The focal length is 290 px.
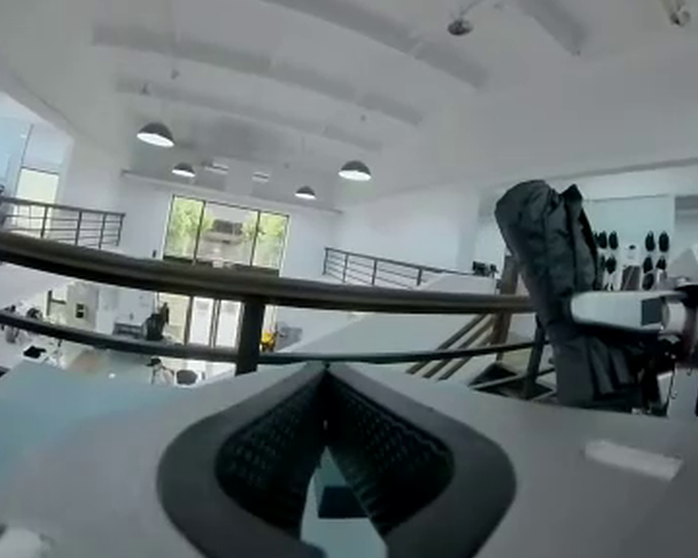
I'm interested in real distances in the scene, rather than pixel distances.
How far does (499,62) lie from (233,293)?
419.1 cm

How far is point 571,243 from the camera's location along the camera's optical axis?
0.226 metres

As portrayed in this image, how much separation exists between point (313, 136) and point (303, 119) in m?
0.595

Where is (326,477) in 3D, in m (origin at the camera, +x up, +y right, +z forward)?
(-0.282, -0.026, 0.387)

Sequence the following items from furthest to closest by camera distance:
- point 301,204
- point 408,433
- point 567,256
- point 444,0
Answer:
point 301,204 > point 444,0 > point 567,256 > point 408,433

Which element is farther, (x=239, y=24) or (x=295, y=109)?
(x=295, y=109)

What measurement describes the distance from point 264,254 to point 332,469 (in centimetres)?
613.7

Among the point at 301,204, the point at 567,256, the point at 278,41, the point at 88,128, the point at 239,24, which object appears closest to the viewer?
the point at 567,256

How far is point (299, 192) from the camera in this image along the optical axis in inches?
238.20

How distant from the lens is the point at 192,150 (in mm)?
5296

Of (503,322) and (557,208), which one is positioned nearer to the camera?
(557,208)

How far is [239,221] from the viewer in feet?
19.604

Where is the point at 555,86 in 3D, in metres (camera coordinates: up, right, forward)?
(2.366, 2.802, 2.919)

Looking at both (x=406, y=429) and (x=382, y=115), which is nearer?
(x=406, y=429)

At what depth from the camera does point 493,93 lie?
369.3cm

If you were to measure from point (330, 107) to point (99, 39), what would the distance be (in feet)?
12.513

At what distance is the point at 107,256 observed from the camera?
0.590 meters

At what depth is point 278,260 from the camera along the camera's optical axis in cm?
633.3

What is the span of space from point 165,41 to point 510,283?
215.29 inches

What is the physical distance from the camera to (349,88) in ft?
12.929

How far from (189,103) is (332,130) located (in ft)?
8.834

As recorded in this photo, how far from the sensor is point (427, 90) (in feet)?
12.456

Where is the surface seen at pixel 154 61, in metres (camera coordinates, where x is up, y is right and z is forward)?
(3.113, -2.851, 2.959)
